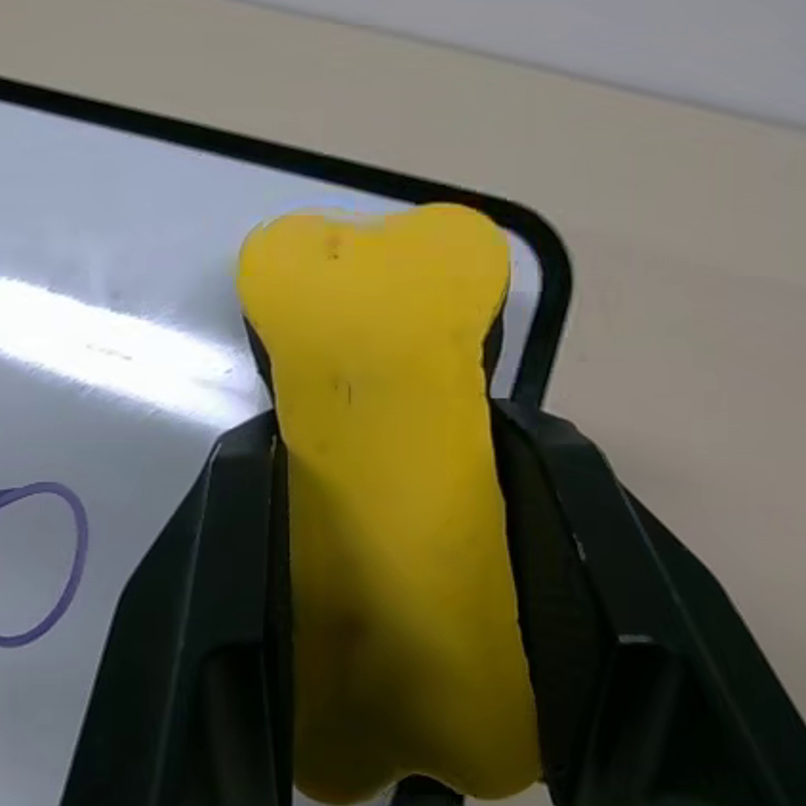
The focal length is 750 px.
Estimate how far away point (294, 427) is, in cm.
8.9
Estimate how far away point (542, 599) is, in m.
0.075
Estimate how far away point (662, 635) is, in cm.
6.2
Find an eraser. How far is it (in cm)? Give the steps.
Pixel: (383, 483)
Endpoints: (370, 216), (404, 775)
Span in the image = √((404 - 370)² + (775 - 216)²) = 560 px
Actual span ≈ 6.7 cm
Depth = focal length · actual span / span in the image = 750 · 6.7 / 560 = 9.0 cm
